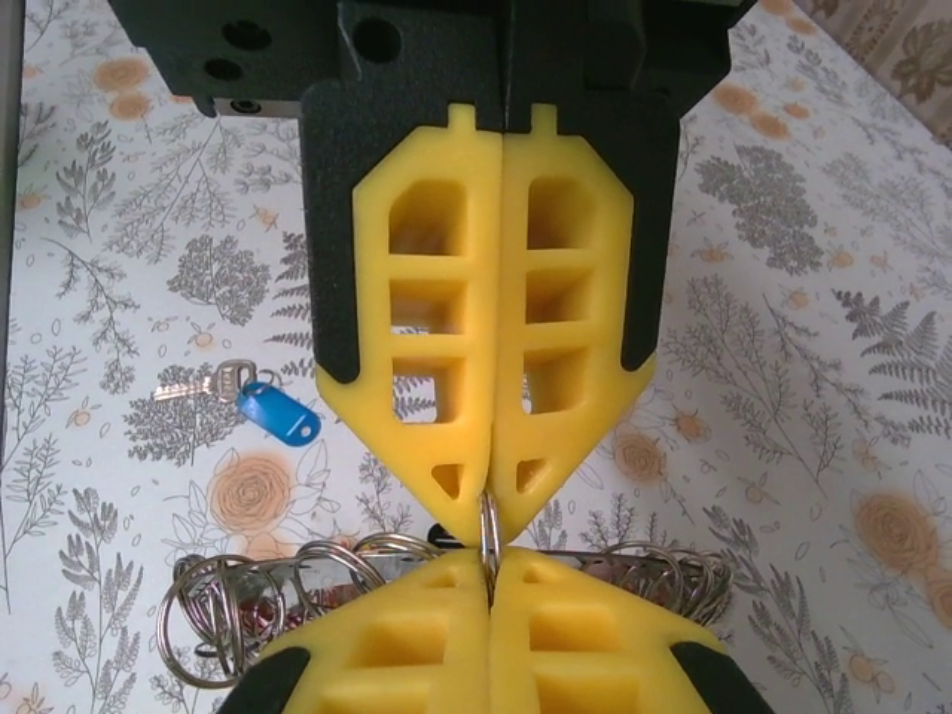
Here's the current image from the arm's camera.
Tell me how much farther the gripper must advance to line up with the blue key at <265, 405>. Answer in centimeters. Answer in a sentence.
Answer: Along the tool axis, the blue key at <265, 405> sits beyond the tool tip by 20.0 centimeters.
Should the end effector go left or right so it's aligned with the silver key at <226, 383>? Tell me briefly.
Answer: The silver key at <226, 383> lies to the gripper's left.
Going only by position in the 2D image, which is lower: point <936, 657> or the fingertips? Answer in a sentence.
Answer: Point <936, 657> is lower in the 2D image.
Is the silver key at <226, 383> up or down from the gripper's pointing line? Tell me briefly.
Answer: Go down.
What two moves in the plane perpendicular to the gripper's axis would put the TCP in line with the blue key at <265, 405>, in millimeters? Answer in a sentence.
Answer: The gripper should go 114 millimeters to the left and 82 millimeters down.
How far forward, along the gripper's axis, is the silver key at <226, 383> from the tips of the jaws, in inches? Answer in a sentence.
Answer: The gripper's remaining advance to be level with the silver key at <226, 383> is 8.4 inches.
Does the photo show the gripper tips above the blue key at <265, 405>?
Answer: No.
